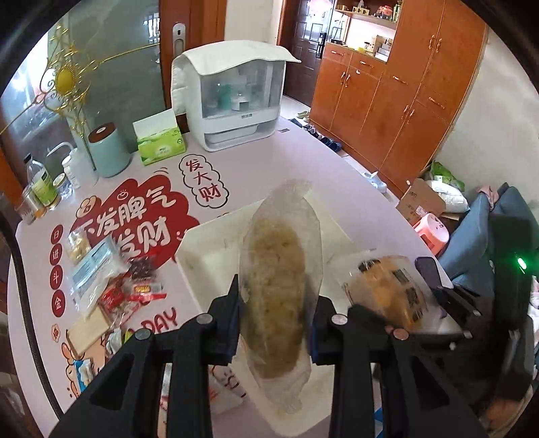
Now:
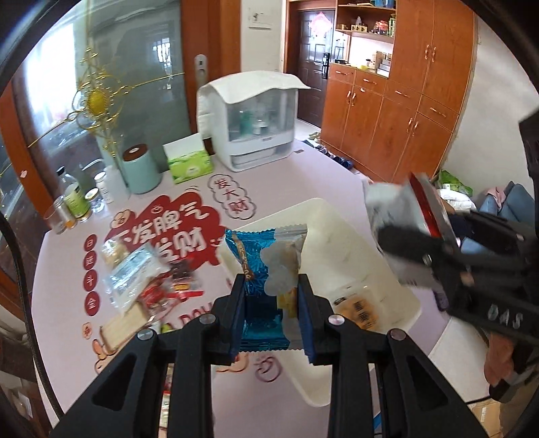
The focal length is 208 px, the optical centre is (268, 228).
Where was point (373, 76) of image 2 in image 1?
[371, 60]
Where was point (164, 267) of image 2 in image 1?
[124, 265]
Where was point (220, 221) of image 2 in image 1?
[188, 210]
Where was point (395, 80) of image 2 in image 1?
[394, 65]
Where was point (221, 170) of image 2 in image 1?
[194, 150]
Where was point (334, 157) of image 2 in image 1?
[322, 138]
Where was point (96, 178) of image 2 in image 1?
[63, 162]
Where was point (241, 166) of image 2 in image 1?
[216, 146]
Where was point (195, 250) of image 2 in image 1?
[159, 244]
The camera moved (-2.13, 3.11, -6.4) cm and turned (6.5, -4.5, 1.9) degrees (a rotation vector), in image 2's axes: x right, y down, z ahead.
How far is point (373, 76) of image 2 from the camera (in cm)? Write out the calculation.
In image 1: (371, 60)
Lens distortion: too large to triangulate
Depth by eye ≈ 129.6 cm
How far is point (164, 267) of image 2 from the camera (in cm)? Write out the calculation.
In image 1: (124, 265)
Lens distortion: too large to triangulate
Depth by eye ≈ 36.0 cm
